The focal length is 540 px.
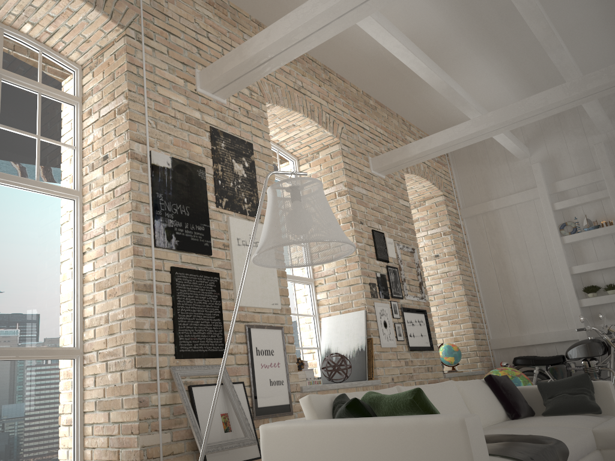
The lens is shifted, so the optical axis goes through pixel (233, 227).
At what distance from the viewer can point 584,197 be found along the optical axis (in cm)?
802

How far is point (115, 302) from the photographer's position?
3.85 meters

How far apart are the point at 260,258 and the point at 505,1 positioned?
5383mm

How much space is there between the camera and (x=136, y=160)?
406cm

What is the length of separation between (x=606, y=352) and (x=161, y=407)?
6.70 metres

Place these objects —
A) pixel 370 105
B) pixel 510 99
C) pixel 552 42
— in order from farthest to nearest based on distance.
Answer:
1. pixel 510 99
2. pixel 370 105
3. pixel 552 42

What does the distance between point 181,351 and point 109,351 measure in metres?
0.51

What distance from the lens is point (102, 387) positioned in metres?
3.80

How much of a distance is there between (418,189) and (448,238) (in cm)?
93

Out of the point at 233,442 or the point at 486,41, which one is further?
the point at 486,41

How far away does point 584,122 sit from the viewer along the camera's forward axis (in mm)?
8303

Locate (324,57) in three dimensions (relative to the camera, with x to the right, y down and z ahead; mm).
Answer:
(1139, -2150, 6751)

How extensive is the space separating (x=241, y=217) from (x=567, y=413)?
9.99ft

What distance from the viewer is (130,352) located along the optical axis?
3639mm

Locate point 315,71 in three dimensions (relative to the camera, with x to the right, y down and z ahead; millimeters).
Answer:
(1012, -1943, 6665)

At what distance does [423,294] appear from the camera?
722 centimetres

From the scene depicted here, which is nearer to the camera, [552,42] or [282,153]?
[552,42]

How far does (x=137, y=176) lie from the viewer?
13.2ft

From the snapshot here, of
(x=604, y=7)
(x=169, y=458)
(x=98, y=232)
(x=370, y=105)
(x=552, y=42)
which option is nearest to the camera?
(x=169, y=458)

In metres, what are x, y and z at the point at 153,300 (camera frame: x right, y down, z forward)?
(-0.57, 0.52, 3.82)

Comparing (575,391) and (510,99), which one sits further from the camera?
(510,99)

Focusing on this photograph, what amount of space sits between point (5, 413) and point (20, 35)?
294 cm

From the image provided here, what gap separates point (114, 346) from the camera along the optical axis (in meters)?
3.79
